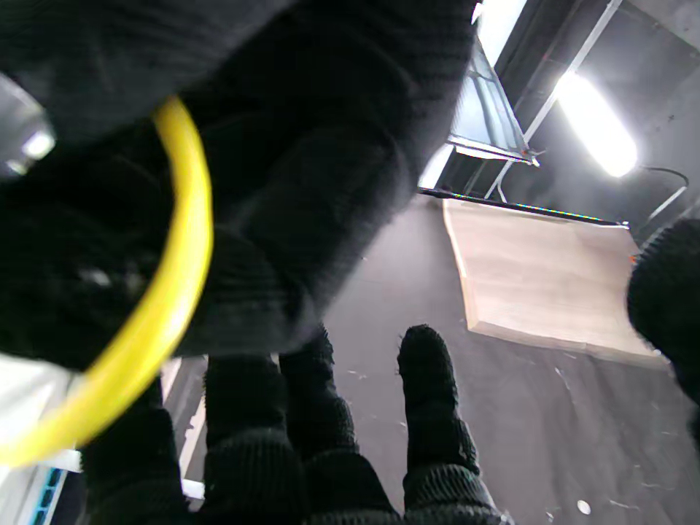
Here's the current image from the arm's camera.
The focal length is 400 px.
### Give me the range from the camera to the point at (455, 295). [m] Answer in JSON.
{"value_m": 0.860}

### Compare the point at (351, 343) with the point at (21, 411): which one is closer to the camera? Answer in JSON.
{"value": "point at (21, 411)"}

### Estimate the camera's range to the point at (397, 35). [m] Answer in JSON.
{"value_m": 0.079}

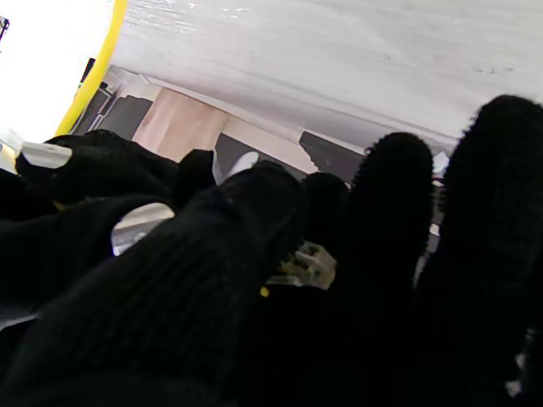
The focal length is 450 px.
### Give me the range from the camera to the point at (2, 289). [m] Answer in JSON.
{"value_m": 0.092}

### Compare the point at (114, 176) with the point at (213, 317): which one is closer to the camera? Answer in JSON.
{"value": "point at (213, 317)"}

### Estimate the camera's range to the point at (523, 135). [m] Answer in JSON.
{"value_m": 0.082}

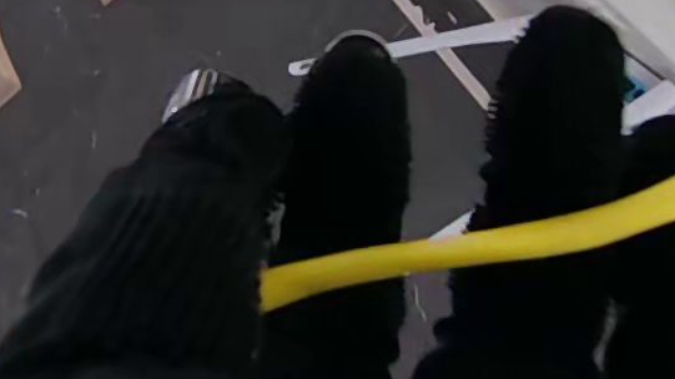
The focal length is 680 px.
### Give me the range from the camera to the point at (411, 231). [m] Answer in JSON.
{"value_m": 0.653}

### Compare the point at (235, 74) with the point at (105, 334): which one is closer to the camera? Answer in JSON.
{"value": "point at (105, 334)"}

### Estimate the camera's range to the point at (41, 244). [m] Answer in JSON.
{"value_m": 0.799}

